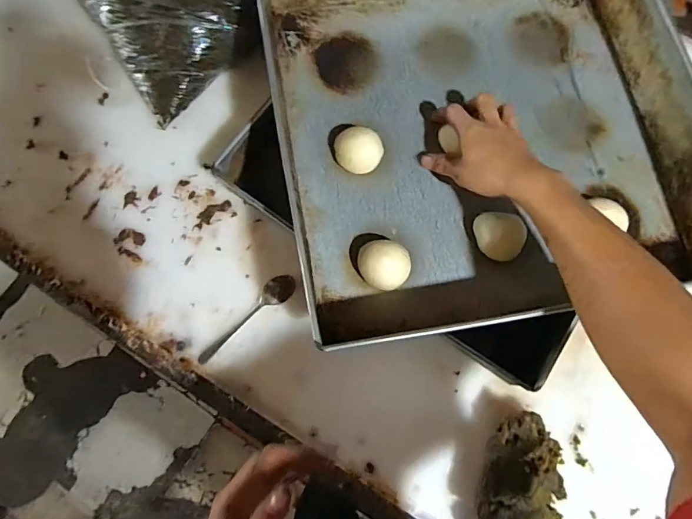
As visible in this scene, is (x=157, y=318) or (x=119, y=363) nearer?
(x=157, y=318)

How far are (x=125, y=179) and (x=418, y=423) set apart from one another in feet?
1.46

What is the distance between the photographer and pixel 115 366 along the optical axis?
1.42 metres

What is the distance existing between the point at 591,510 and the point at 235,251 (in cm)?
47.3

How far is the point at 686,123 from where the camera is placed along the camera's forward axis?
443mm

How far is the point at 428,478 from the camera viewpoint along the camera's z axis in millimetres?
458

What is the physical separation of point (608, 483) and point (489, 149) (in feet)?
1.21

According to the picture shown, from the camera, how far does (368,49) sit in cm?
51.0

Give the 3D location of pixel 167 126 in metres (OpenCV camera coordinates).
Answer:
(-0.222, -0.166, 0.540)

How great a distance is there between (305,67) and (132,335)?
1.191 feet

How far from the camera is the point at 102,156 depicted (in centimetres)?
53.5

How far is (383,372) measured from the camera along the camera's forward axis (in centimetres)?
47.8

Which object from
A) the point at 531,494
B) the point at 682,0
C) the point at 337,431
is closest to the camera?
the point at 531,494

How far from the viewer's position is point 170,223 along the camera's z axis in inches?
20.29

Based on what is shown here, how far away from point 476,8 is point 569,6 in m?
0.11

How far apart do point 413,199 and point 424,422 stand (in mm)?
241

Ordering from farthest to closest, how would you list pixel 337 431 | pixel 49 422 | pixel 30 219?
pixel 49 422, pixel 30 219, pixel 337 431

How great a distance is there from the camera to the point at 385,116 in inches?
19.28

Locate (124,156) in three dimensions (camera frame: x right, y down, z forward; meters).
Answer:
(-0.274, -0.127, 0.537)

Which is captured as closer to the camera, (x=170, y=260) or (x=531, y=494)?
(x=531, y=494)

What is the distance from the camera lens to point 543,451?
15.95 inches

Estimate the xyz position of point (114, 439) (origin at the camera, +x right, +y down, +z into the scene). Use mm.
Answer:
(-690, 537, 1295)
